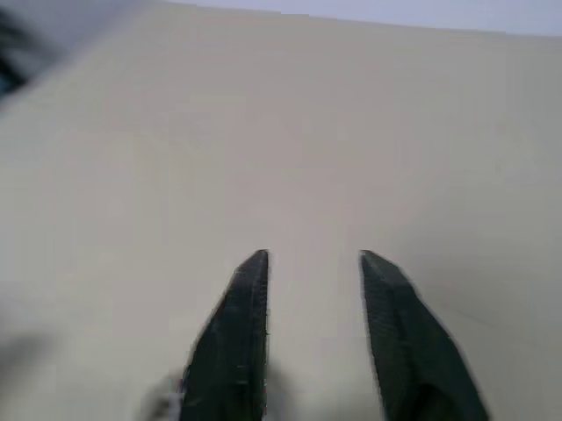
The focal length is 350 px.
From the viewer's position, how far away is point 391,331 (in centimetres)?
7.4

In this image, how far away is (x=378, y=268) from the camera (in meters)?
0.09

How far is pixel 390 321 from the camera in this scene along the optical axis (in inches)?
2.94

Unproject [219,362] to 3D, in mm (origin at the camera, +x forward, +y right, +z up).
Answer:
(64, -10, -28)

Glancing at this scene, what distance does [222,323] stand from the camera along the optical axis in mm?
71

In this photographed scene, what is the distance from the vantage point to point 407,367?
64 mm

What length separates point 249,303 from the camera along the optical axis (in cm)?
7.5

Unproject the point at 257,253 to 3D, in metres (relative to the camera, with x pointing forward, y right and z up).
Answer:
(0.100, -0.005, -0.012)

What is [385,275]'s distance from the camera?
0.09m

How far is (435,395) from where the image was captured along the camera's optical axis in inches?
2.39

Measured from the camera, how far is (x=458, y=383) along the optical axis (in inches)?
2.40
